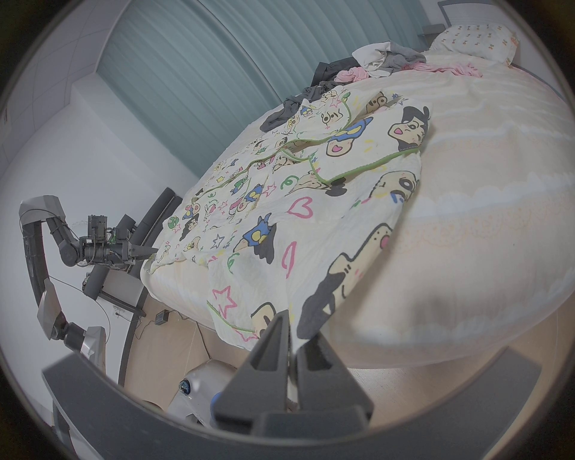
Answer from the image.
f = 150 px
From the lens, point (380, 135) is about 0.11 m away.
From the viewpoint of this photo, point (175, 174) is 1.84 m away.
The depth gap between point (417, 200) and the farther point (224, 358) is 0.45 m.
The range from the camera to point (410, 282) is 0.07 m.
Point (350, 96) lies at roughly 0.16 m from the camera.
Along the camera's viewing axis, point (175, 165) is 1.83 m out.
